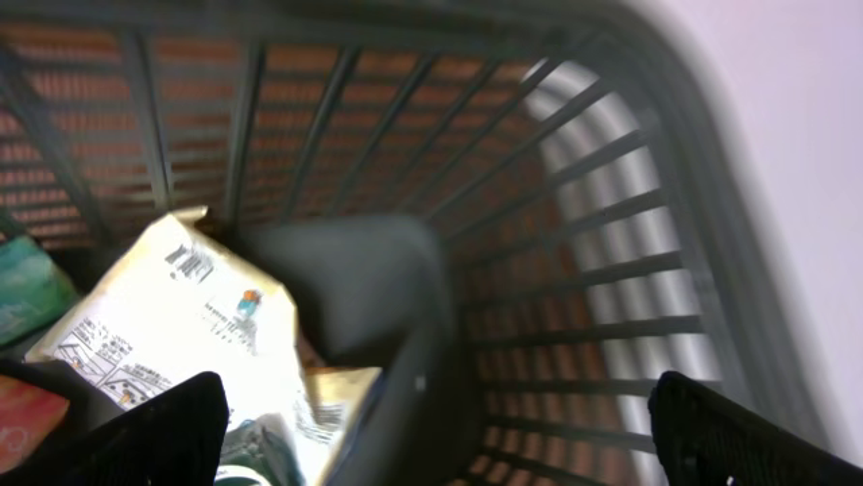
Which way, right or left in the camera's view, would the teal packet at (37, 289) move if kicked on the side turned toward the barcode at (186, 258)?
left
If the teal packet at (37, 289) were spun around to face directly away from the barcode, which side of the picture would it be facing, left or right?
left
